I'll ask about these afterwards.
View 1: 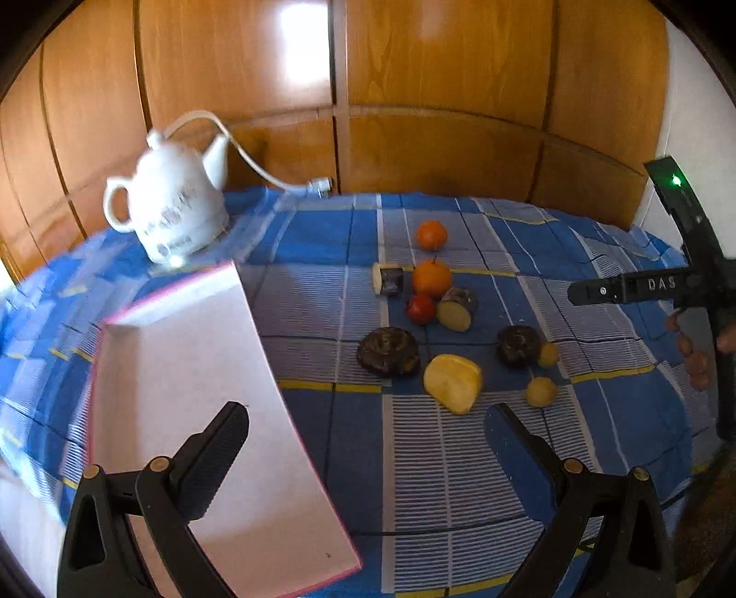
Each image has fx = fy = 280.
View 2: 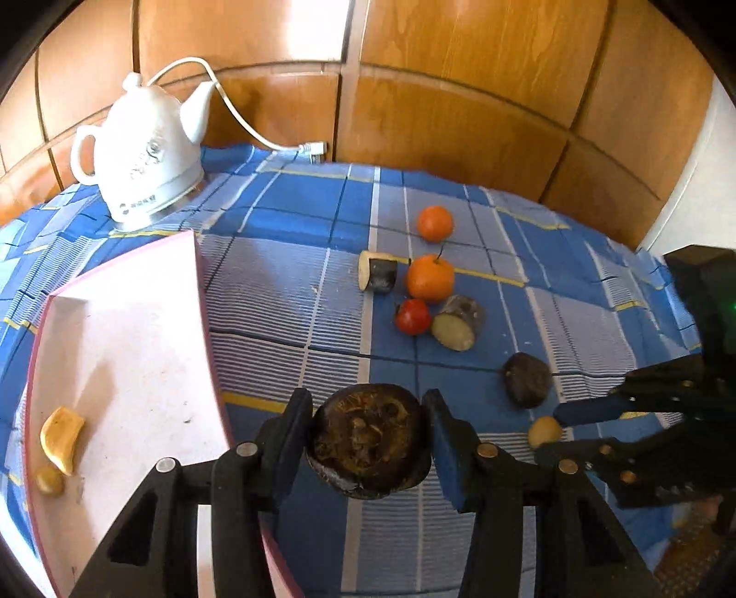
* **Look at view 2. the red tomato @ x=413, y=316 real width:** 1 inch
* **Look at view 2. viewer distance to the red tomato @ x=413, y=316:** 8 inches
